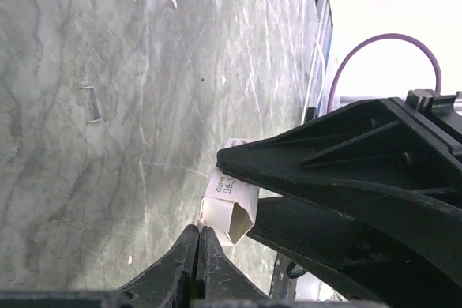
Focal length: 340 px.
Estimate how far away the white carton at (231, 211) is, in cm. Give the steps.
True size ≈ 2.6 cm
Endpoints: (202, 197), (254, 223)
Size in the image = √((254 − 202)² + (223 − 197)²) = 58 px
Distance = focal length × true size ÷ size in the image = 340 × 2.6 ÷ 58 = 15.2 cm
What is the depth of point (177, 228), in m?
0.194
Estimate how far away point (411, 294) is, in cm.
13.8
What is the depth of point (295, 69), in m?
0.392
